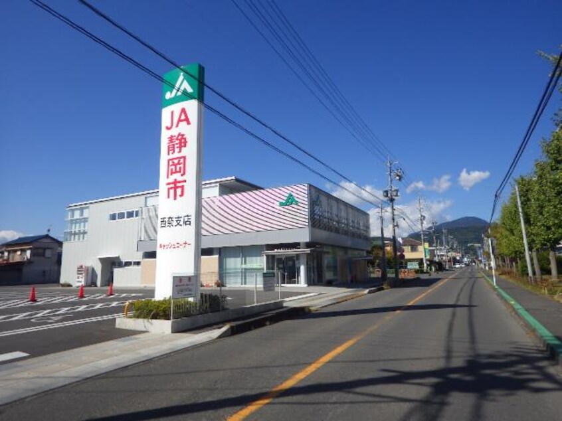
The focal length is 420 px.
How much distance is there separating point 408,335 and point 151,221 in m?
37.9

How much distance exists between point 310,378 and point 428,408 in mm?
1894

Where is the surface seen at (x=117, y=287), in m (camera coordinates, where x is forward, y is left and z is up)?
(44.62, 17.58, -8.24)

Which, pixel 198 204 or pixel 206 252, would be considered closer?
pixel 198 204

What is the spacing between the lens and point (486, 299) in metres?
20.0

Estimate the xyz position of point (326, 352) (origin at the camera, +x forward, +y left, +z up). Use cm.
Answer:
(830, -91, -283)

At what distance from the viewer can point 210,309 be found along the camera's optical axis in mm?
13727

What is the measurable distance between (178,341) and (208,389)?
179 inches

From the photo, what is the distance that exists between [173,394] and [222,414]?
3.97ft

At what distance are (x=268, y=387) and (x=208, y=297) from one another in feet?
26.9

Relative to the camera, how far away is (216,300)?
14.1 m

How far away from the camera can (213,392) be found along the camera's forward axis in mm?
5770

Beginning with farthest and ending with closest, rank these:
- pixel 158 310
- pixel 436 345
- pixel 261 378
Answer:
pixel 158 310 → pixel 436 345 → pixel 261 378

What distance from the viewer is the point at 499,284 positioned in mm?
31172

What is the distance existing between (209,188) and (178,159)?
29.2 metres

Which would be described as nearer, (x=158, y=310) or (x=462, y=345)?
(x=462, y=345)

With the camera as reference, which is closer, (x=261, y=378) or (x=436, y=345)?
(x=261, y=378)

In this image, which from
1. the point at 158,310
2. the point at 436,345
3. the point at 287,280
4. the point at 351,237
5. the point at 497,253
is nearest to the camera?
the point at 436,345

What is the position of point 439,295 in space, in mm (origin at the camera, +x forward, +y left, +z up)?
(23266, -8867, -4740)

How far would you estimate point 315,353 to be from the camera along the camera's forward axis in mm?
8219

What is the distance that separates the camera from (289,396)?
5.52 m

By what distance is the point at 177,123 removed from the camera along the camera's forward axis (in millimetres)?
14281

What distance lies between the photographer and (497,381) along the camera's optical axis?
6.09m
